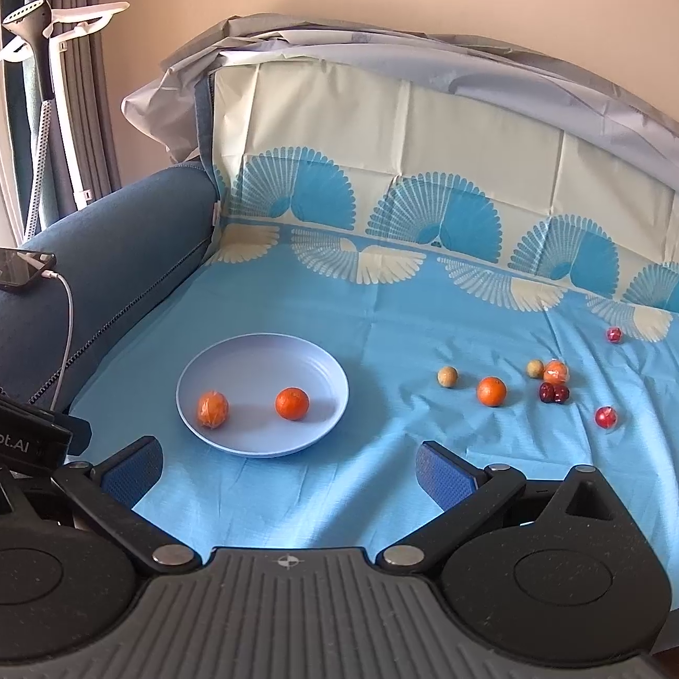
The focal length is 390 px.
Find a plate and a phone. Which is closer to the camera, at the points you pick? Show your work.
Plate: at (247, 369), depth ≈ 48.9 cm
Phone: at (10, 269), depth ≈ 39.0 cm
Compare the depths: 39.0 < 48.9
Answer: phone
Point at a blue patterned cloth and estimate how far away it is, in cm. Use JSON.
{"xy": [436, 309], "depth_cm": 60.0}
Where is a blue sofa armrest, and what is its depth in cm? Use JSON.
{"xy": [131, 246], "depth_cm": 55.1}
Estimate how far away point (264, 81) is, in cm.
65.4
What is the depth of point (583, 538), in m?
0.05
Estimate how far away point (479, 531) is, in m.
0.07
